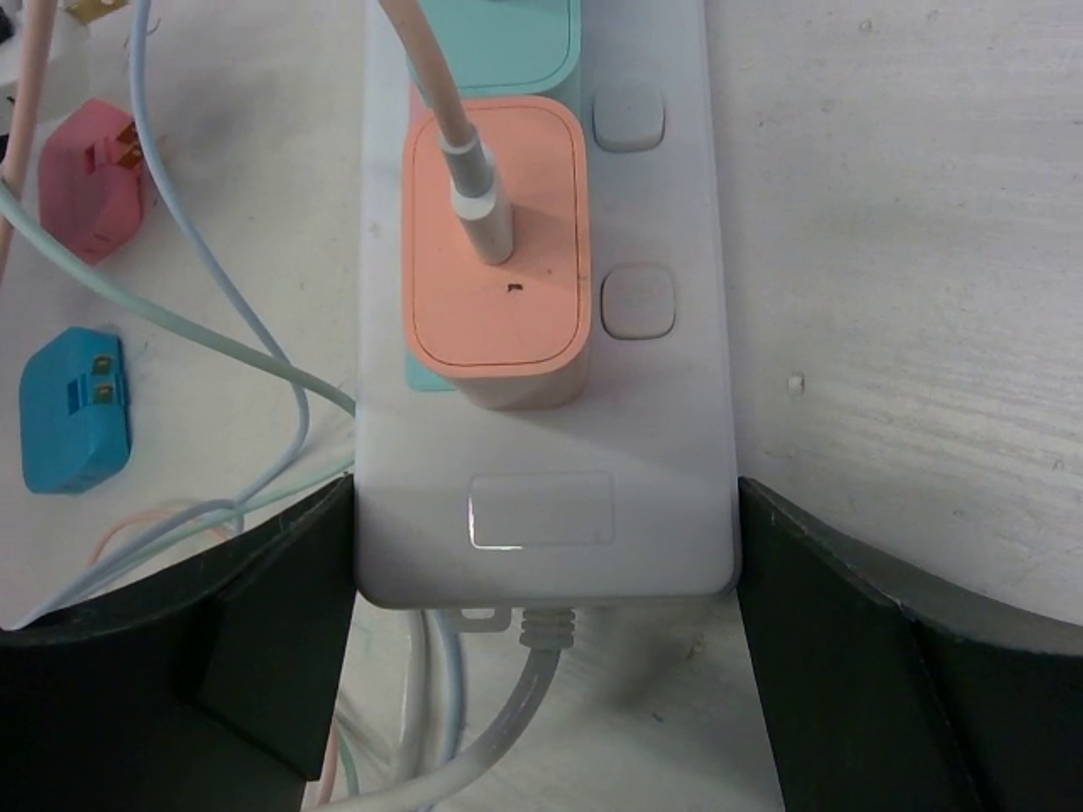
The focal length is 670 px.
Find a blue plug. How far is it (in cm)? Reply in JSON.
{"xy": [75, 411], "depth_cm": 27.5}
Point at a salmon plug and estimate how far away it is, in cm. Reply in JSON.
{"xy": [500, 325], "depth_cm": 10.2}
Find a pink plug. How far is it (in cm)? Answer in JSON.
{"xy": [92, 176], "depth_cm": 28.9}
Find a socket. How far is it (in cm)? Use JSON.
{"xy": [542, 508], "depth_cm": 13.3}
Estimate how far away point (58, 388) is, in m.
0.28
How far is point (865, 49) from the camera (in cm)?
15.4
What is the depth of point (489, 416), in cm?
13.6
